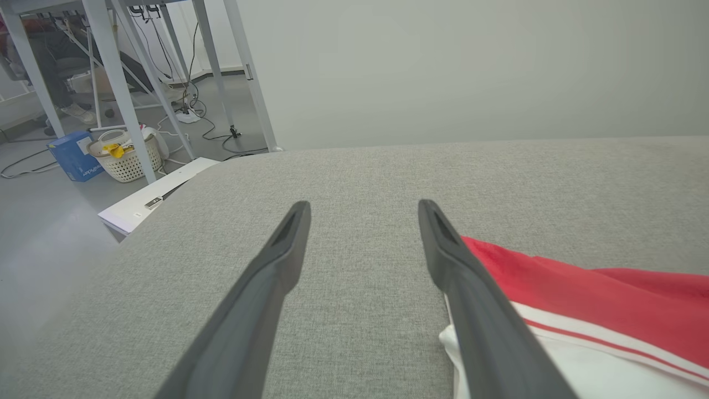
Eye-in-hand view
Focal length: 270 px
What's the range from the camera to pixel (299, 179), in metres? 0.338 m.
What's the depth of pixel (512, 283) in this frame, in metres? 0.186 m.
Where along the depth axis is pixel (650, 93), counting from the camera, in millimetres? 495 mm.
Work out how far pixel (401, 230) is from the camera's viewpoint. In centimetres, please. 24.5 cm.
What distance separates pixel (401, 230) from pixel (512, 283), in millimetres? 94 mm.
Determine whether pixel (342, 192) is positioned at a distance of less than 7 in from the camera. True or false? False.
